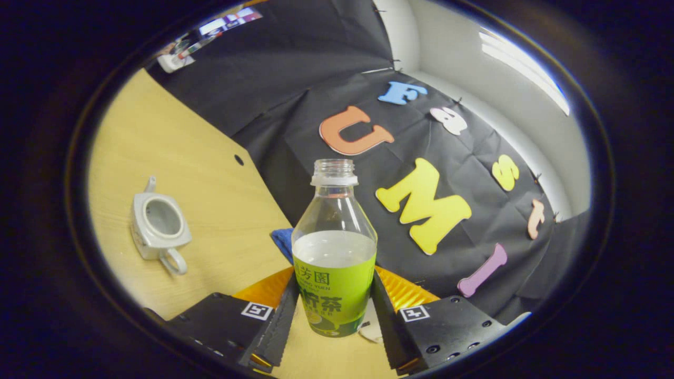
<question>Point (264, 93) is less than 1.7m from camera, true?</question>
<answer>yes</answer>
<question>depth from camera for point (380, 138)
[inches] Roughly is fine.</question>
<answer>approximately 28in</answer>
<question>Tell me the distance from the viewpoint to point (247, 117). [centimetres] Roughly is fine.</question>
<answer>approximately 72cm</answer>
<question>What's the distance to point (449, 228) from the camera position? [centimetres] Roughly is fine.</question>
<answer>approximately 53cm</answer>
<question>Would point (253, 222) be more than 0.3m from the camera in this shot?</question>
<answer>yes</answer>
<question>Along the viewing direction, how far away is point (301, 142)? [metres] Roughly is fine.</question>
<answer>approximately 0.72m</answer>
